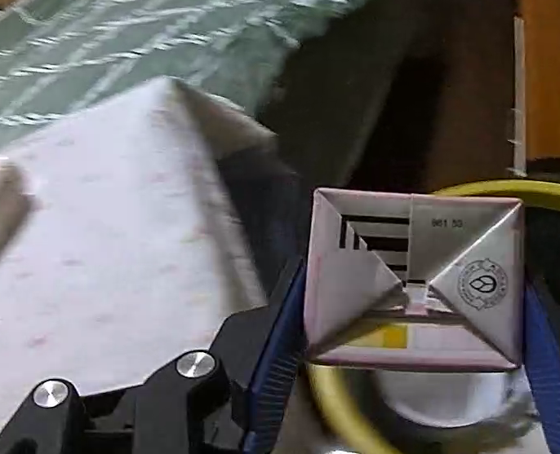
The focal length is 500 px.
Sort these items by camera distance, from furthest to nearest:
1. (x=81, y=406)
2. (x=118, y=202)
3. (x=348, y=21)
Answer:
(x=348, y=21) > (x=118, y=202) > (x=81, y=406)

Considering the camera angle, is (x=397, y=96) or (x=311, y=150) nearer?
(x=311, y=150)

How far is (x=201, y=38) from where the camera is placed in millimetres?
1050

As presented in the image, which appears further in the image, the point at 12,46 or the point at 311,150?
the point at 12,46

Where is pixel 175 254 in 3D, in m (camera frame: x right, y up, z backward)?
(-0.064, -0.018, -0.302)

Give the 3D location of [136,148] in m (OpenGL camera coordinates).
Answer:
(-0.117, 0.058, -0.389)

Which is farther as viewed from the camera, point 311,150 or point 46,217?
point 311,150

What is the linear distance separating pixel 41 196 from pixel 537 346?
40.8cm

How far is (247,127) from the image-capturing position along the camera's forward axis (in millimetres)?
510

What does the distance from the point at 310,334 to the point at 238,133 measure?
1.387 feet

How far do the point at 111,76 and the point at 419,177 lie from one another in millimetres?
955

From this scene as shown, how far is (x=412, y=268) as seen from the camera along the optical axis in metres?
0.100

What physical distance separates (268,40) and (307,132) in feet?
0.672

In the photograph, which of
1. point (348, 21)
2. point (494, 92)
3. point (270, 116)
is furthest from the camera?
point (494, 92)

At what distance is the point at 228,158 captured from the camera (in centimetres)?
52.4

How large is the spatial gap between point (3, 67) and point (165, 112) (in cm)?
156.6

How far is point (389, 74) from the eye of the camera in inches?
57.46

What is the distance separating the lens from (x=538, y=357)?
85 millimetres

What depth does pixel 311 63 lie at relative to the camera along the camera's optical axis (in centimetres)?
102.8

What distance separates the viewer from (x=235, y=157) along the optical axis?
52.8 centimetres

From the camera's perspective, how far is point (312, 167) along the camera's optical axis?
41.04 inches

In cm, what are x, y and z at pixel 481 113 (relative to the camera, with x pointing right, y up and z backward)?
(71.3, 40.1, -165.3)

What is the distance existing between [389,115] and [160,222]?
1.602m
